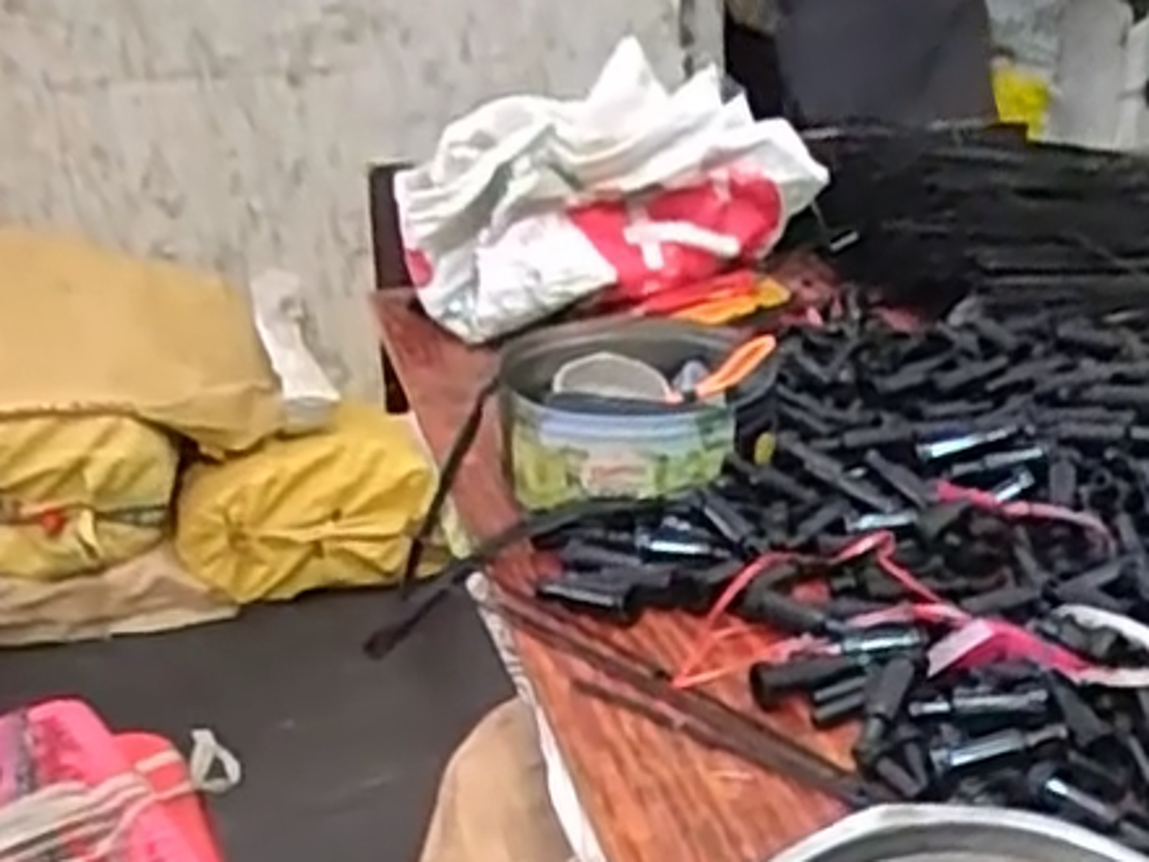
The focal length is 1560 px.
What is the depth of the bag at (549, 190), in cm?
131.7
